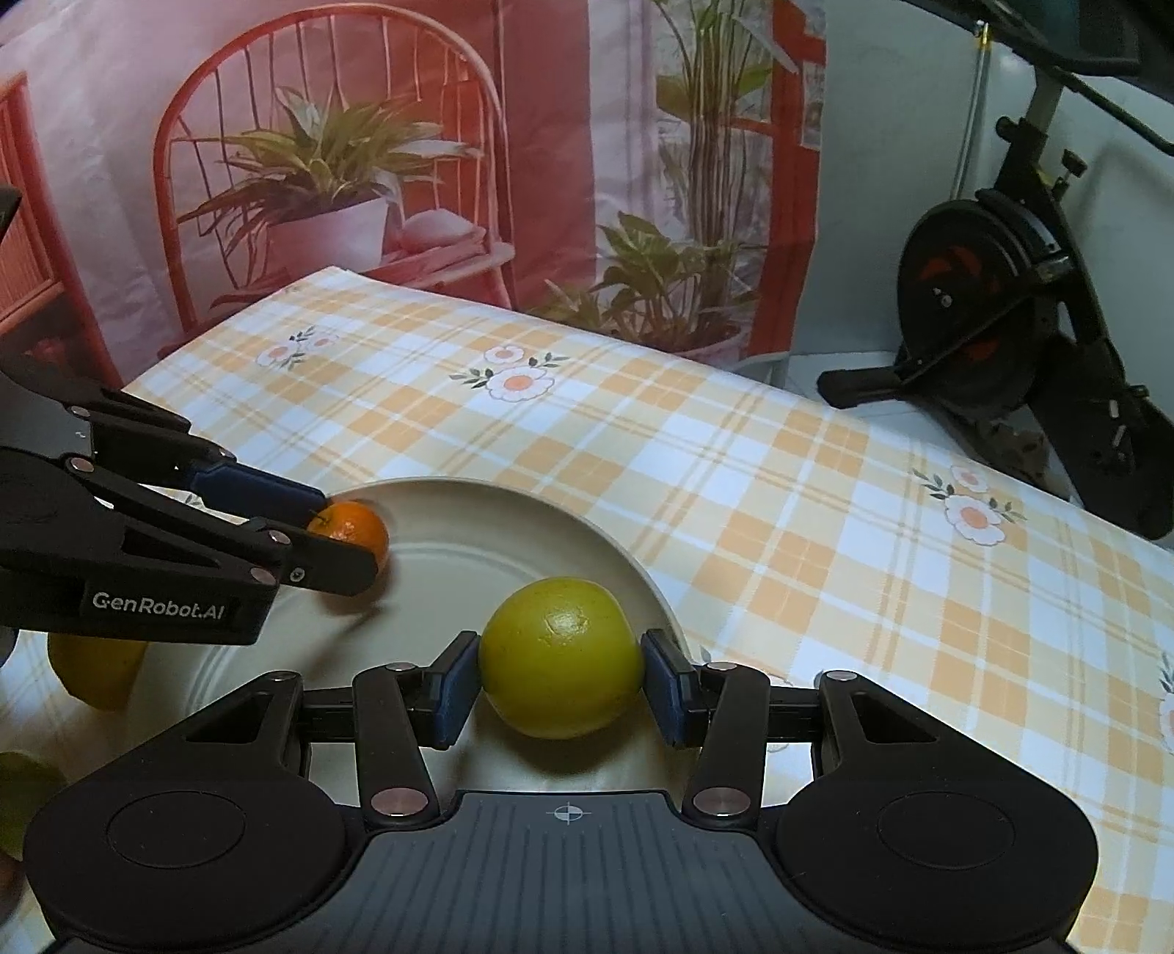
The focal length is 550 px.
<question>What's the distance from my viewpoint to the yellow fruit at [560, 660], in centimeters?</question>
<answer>12.2 centimeters from the camera.</answer>
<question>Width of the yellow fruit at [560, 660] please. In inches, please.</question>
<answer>It's about 1.5 inches across.</answer>
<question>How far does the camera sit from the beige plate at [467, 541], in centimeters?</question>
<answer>Estimated at 21.3 centimeters.</answer>
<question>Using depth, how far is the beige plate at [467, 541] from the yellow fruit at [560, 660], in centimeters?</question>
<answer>Best guess: 10.1 centimeters.</answer>
